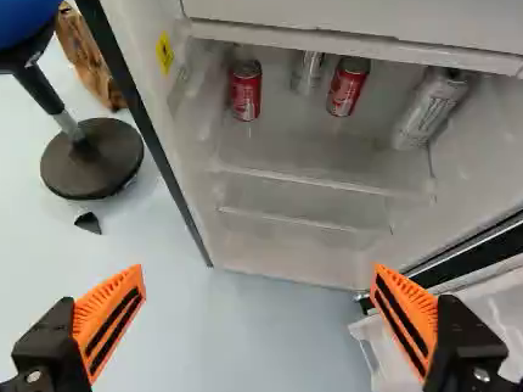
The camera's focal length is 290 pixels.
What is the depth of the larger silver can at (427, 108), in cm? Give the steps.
Actual span ~ 6.0 cm
Edge pixels: (413, 100), (445, 120)
Apparent span = sqrt((445 - 413)**2 + (120 - 100)**2) = 38 px
Depth = focal length * actual span / apparent span = 290 * 6.0 / 38 = 45.8 cm
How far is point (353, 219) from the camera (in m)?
0.64
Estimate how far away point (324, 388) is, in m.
0.68
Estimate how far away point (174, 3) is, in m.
0.27
